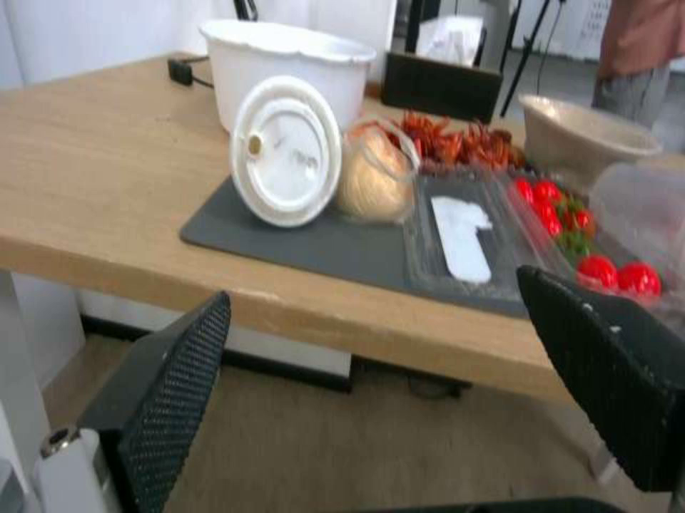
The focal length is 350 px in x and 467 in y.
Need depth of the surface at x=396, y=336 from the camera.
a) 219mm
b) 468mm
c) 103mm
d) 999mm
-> a
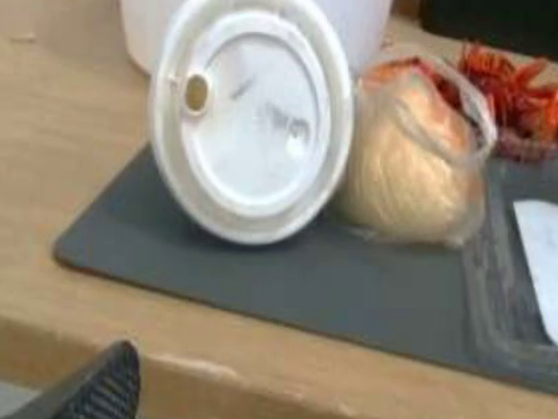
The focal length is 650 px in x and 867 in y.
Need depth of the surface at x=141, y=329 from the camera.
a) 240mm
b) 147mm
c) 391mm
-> a
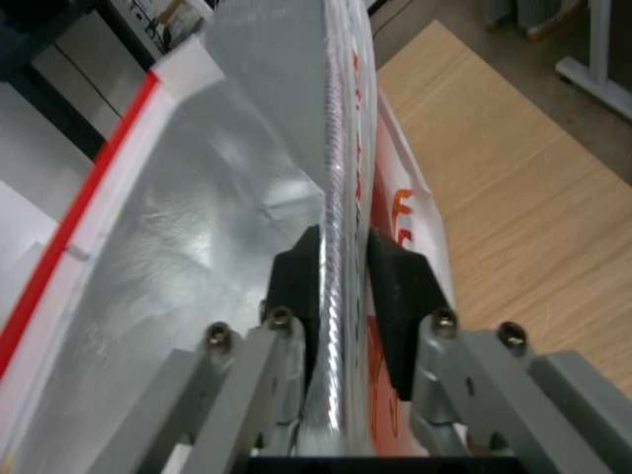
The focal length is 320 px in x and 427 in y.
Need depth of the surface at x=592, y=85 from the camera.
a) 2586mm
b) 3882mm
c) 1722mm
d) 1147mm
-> d
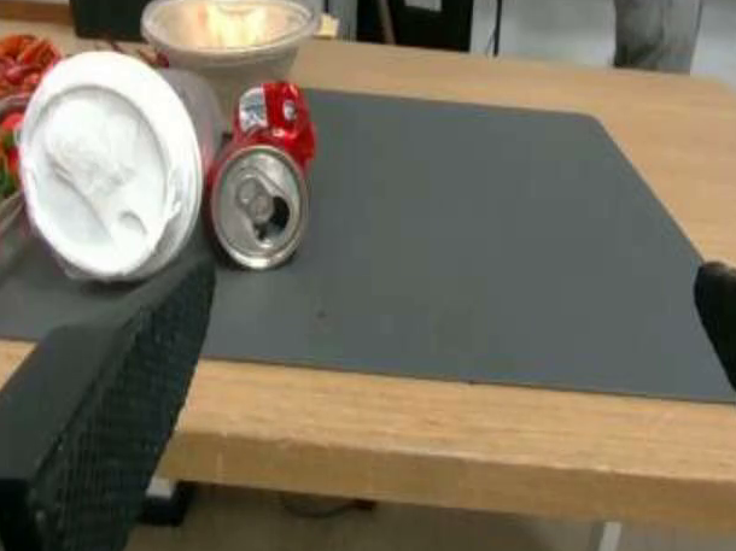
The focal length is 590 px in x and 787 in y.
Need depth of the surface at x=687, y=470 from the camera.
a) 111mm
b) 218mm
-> b
